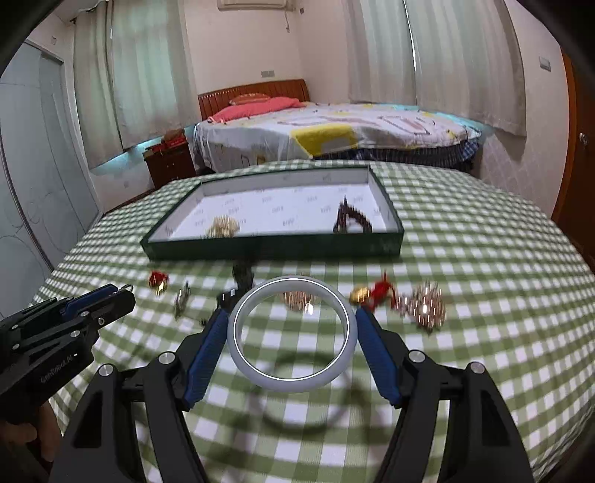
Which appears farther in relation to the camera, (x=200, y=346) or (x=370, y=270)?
(x=370, y=270)

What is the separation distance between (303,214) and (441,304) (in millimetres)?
217

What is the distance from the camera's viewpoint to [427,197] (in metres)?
0.326

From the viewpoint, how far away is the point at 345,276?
0.219m

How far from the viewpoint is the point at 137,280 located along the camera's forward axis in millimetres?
257

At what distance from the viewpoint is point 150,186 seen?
2146mm

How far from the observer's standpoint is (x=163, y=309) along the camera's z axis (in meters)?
0.212

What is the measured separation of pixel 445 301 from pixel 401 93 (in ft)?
6.208

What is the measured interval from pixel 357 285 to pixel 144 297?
0.789ft

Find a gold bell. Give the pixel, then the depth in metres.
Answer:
[372, 291], 0.189 metres

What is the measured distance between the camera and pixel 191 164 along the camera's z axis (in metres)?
1.968

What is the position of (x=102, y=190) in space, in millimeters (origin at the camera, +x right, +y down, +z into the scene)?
(-2115, -729, 1834)

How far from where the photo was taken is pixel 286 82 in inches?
88.08

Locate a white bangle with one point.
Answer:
(290,378)

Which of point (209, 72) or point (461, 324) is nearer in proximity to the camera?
point (461, 324)

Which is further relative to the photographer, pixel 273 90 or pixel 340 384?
pixel 273 90

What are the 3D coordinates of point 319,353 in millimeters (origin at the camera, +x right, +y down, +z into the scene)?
(22, 74, 160)

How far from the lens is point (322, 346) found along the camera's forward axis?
16.4cm

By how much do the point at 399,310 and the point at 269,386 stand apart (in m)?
0.133
